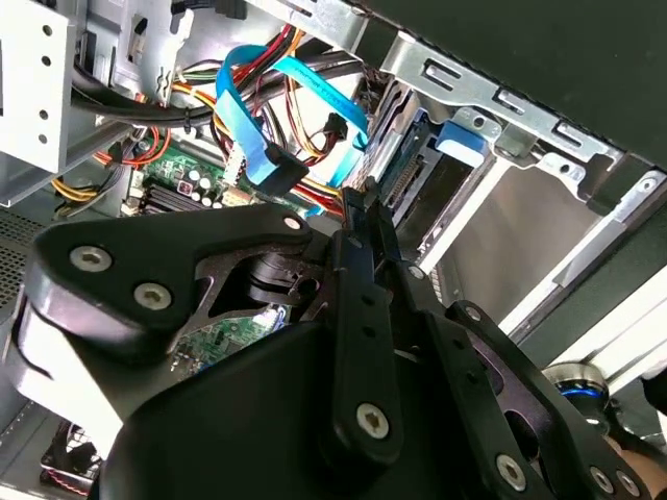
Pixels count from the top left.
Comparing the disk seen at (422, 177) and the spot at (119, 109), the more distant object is the spot at (119, 109).
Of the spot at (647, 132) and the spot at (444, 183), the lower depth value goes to the spot at (647, 132).
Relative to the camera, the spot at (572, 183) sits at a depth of 14.8 centimetres.
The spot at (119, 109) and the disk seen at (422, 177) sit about 17.0 centimetres from each other.
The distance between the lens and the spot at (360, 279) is 10.0 centimetres.
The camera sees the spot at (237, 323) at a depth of 40.1 centimetres.
